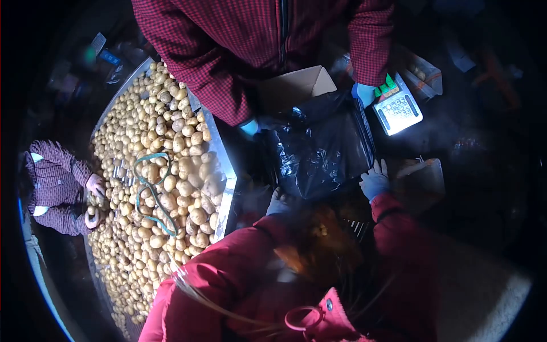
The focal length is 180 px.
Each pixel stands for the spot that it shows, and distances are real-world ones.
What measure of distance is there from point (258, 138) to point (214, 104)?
0.202m

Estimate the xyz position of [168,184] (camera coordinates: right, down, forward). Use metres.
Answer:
(-0.320, 0.010, 0.404)

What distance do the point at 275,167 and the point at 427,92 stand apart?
2.653 feet

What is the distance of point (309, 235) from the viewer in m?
1.014

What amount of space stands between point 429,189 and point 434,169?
107 millimetres

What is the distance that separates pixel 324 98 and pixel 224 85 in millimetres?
321

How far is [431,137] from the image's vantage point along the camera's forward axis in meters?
1.119

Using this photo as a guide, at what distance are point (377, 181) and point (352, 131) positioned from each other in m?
0.183

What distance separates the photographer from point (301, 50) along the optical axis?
0.367 meters

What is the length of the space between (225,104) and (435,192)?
892 mm

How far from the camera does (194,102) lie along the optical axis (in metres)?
0.452

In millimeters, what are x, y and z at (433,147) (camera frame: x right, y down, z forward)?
(1332, -291, 1123)

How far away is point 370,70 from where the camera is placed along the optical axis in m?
0.355

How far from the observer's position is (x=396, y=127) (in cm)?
50.8

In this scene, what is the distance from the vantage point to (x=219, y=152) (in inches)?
16.36

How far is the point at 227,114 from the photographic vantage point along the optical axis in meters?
0.412

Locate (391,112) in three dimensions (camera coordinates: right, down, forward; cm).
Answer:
(37.8, -24.0, 50.2)

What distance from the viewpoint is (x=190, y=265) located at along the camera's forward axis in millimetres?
232
